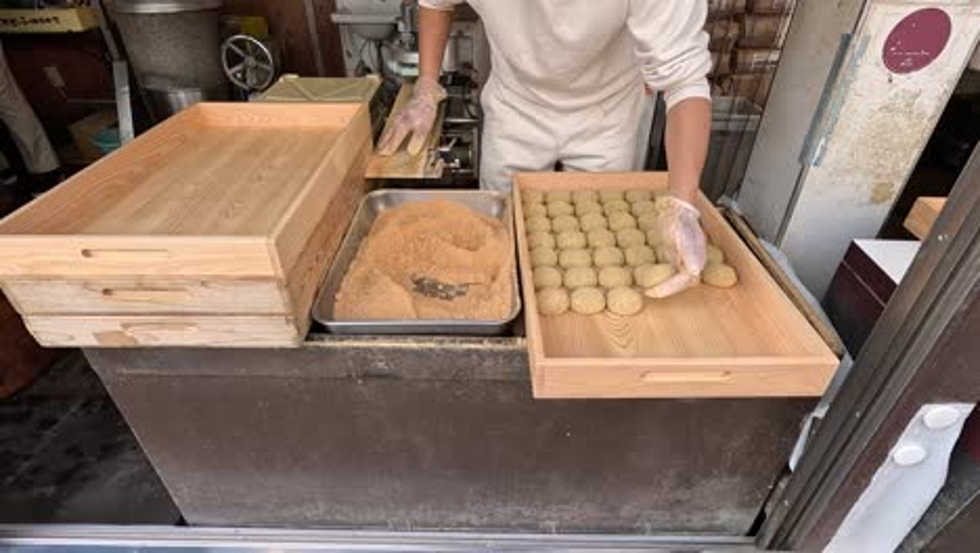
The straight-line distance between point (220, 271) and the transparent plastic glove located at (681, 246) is 0.583 m.
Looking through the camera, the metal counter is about 0.929 m away.
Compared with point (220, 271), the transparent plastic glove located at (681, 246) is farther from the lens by 0.133 m.
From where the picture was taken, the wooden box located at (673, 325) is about 0.816 m away.
